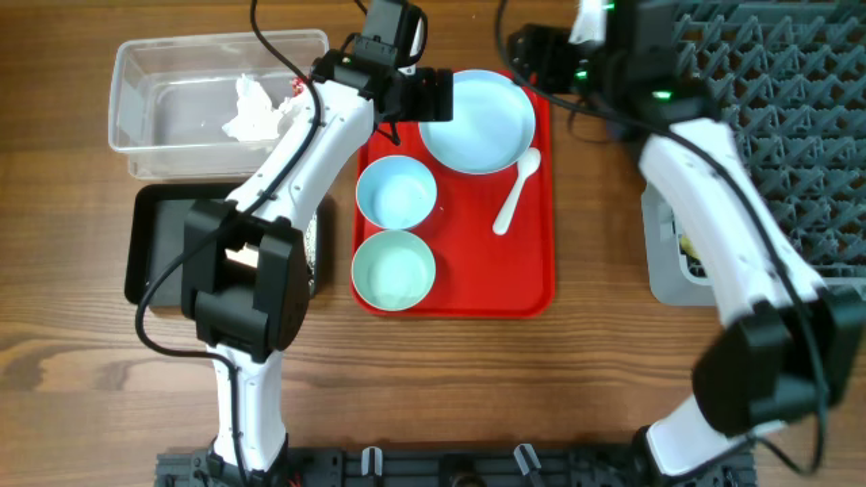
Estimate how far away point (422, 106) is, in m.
0.785
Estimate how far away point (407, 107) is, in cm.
76.5
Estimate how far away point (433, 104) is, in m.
0.782
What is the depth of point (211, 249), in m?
0.492
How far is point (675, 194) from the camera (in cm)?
52.3
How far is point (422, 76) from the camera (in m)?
0.779
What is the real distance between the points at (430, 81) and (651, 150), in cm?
33.3
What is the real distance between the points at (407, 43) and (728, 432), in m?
0.494
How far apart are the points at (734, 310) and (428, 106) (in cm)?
45.9
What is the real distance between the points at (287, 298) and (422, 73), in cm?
39.3
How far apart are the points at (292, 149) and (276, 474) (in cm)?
37.6
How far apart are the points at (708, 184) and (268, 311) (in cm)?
36.8
